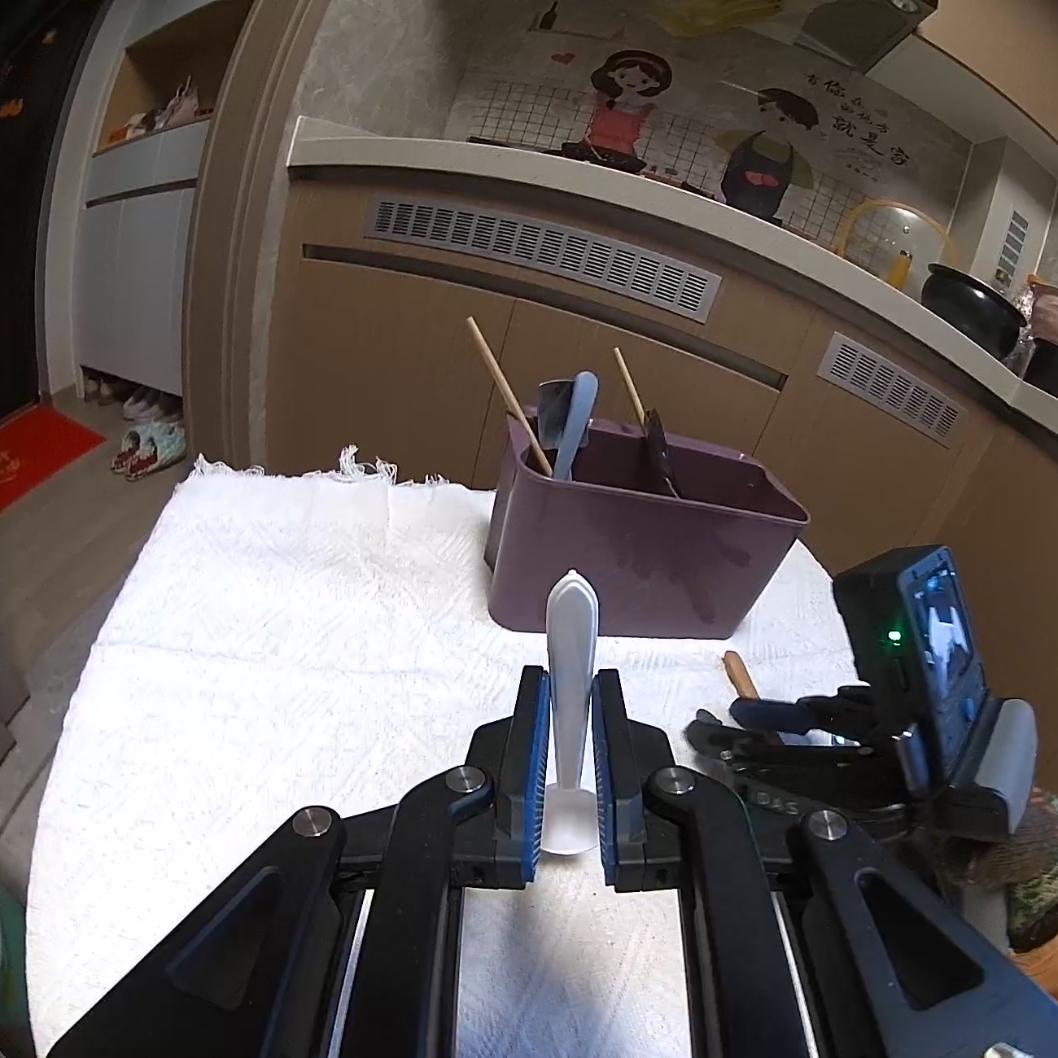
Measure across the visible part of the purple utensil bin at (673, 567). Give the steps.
True size ≈ 11.2 cm
Edge pixels: (641, 637), (649, 463)
Size in the image = √((649 - 641)² + (637 - 463)²) = 174 px
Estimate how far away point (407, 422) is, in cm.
87.4
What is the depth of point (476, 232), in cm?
66.7
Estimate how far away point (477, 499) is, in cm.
39.2
